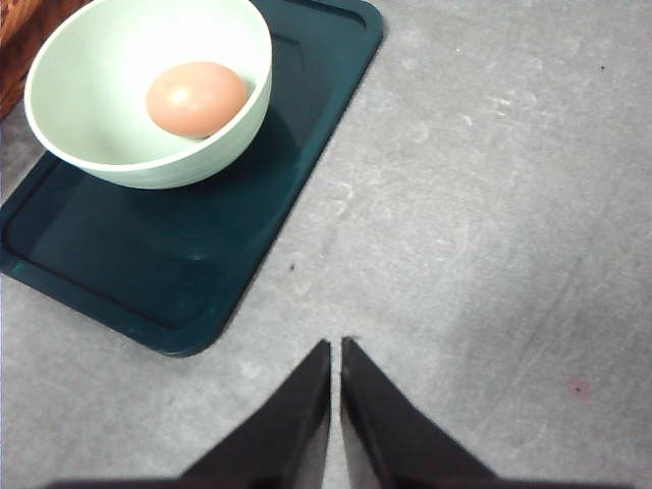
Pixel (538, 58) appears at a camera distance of 0.31 meters.
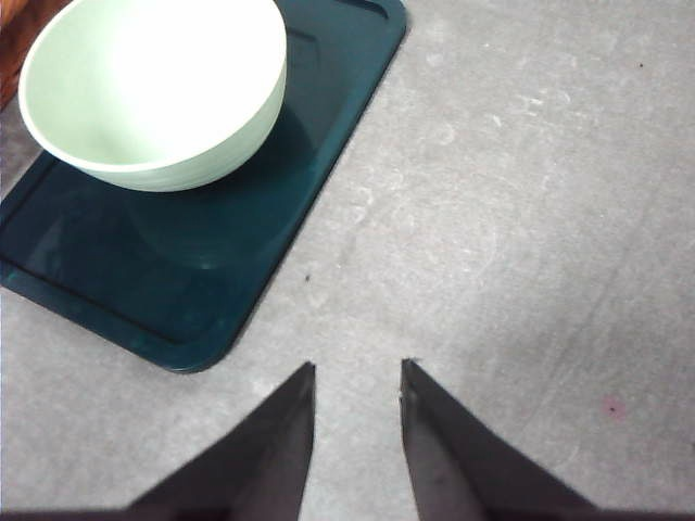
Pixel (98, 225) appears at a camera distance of 0.28 meters.
